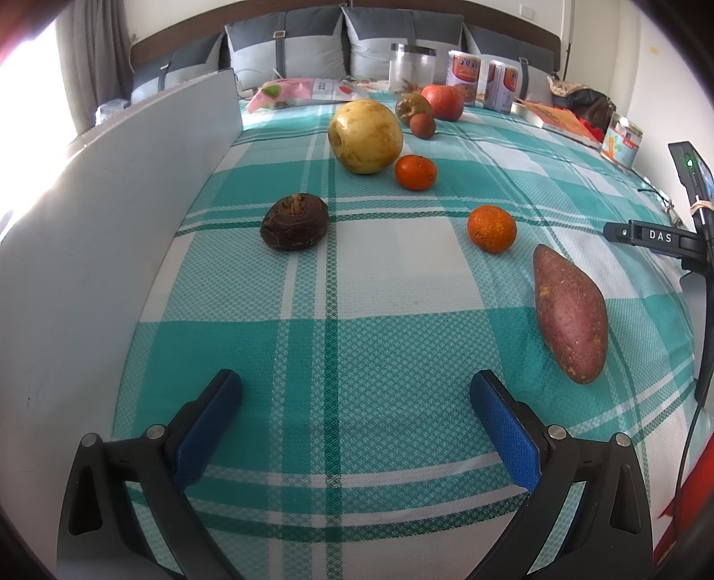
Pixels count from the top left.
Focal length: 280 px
| point column 587, row 270 minus point column 157, row 408 depth | 2.0 inches |
| point column 536, row 189 depth value | 8.6 inches |
| distance camera to point column 297, row 68 | 35.0 inches |
| depth to point column 374, row 451 | 3.7 inches |
| point column 425, row 142 depth estimate | 10.6 inches |
| 3D dist point column 157, row 408 to point column 536, row 189 | 13.4 inches |
| point column 559, row 145 camera distance | 13.5 inches |
